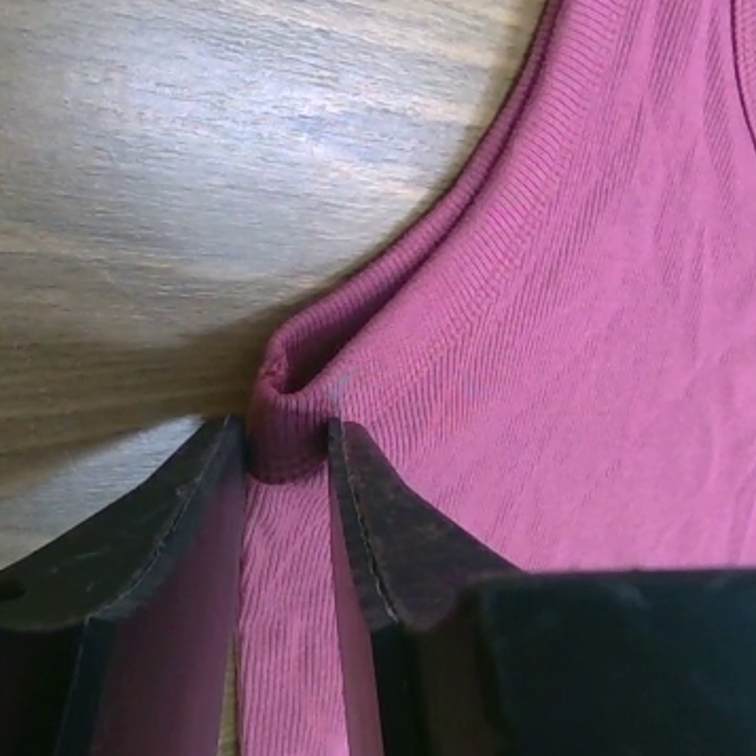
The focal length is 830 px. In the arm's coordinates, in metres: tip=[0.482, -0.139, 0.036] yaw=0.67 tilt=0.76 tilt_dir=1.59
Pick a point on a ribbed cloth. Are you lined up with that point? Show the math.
Ribbed cloth: at (680, 333)
Spot straight below the gripper: (263, 418)
Error right in the picture ≈ 0.127 m
Error up in the picture ≈ -0.005 m, after correcting for the viewing angle (in raw pixels, the point is above the landing spot)
Picture right, in the arm's axes = (cos(yaw), sin(yaw)) = (cos(0.67), sin(0.67)) = (0.784, 0.621)
Picture up, in the arm's axes = (-sin(yaw), cos(yaw)) = (-0.621, 0.784)
Move = error right × picture right + error up × picture up = 0.127 × (0.784, 0.621) + (-0.005) × (-0.621, 0.784) = (0.103, 0.075) m
New position = tip + move = (0.482, -0.139) + (0.103, 0.075) = (0.585, -0.064) m
Distance to move = √(0.103² + 0.075²) = 0.127 m
Lined up (within 0.02 m)? 0.127 ≥ 0.02, so no
